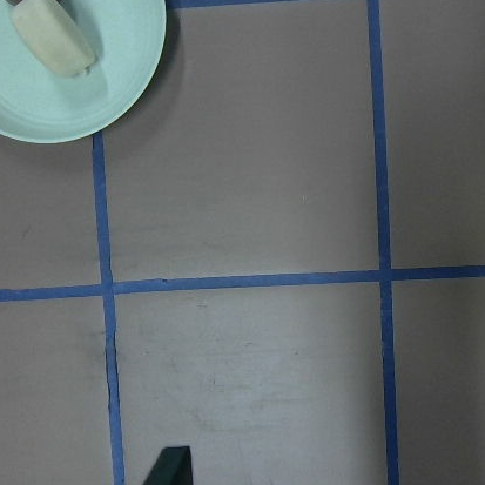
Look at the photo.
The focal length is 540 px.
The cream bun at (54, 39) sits 40.7cm from the gripper's fingertips.
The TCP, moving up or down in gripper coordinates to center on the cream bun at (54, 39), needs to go 20.2cm up.
